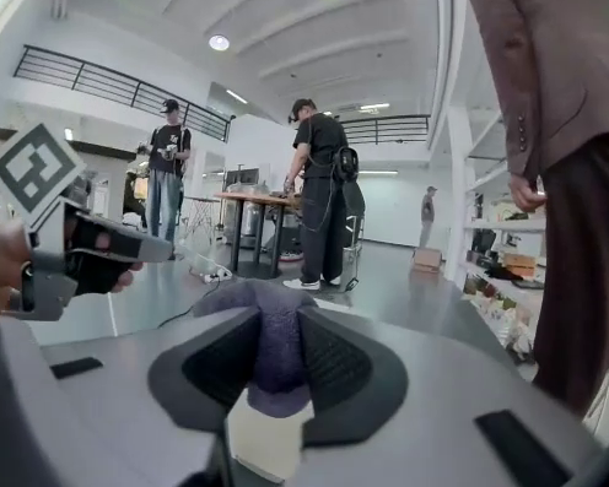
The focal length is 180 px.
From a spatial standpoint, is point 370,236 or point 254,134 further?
point 370,236

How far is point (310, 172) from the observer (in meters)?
1.393

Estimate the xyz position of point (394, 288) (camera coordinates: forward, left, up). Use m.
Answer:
(1.836, -0.919, -0.473)

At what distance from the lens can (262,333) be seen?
0.350 ft

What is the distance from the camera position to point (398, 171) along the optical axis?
505.4cm

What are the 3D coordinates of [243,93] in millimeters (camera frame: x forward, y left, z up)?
(4970, 2016, 5251)

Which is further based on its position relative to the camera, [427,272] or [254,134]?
[254,134]

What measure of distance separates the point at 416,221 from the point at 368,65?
4969 mm

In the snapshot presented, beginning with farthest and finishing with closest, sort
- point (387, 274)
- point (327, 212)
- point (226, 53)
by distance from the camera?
point (226, 53), point (387, 274), point (327, 212)

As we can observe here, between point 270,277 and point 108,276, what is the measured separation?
1663mm

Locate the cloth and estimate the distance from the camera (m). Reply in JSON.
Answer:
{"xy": [273, 337], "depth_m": 0.107}

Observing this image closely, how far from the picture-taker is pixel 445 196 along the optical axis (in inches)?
179.09

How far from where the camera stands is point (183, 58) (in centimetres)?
295.6

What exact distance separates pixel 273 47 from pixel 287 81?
5.054 ft

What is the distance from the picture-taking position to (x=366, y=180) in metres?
5.498

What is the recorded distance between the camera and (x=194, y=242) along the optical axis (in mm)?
2660

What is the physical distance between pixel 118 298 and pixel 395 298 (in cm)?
207.6

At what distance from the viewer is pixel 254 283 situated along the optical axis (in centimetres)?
11.4
